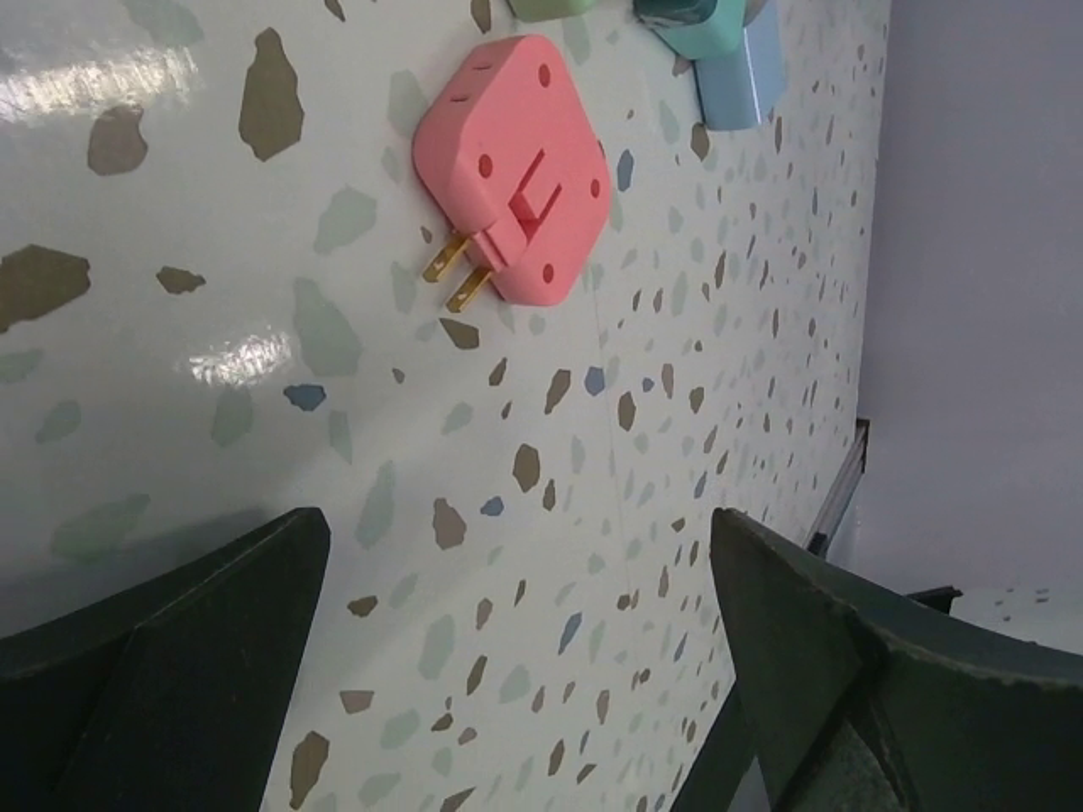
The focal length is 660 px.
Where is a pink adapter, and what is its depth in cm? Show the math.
Position in the image: (510, 156)
Endpoints: (500, 41), (523, 303)
Size in pixels = sqrt((523 - 500)^2 + (303 - 41)^2) = 263 px
True size: about 6.9 cm
Depth = focal length * true size / size in pixels = 660 * 6.9 / 263 = 17.3 cm
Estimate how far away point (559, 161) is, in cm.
19.1
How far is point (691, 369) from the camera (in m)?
0.338
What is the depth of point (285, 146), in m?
0.139
